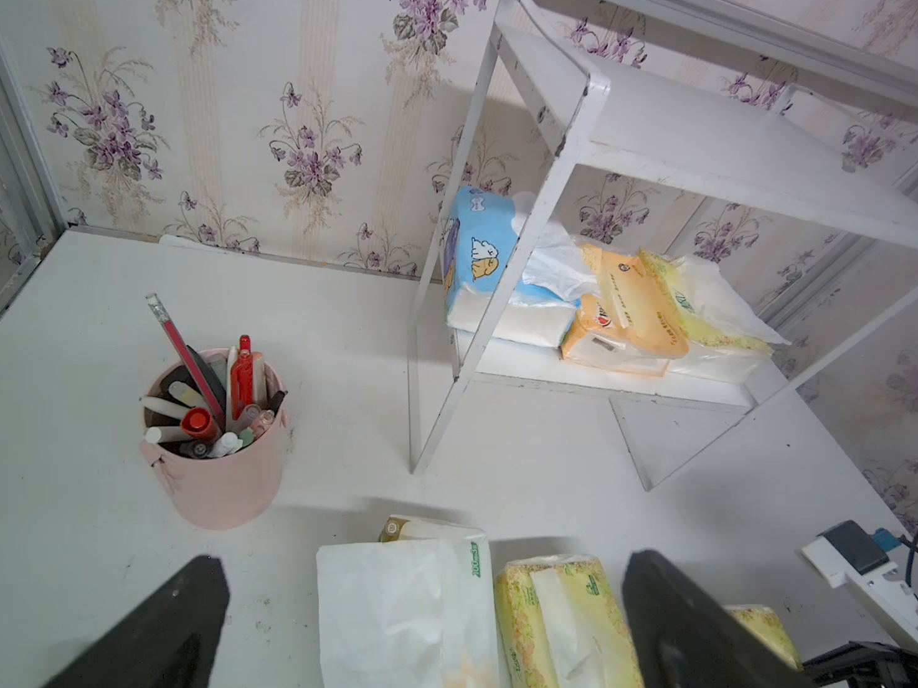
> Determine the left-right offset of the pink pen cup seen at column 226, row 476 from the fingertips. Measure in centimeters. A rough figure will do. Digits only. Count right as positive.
-14
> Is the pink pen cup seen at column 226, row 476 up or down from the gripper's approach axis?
down
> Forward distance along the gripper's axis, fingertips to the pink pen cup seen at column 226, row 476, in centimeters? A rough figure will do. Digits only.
16
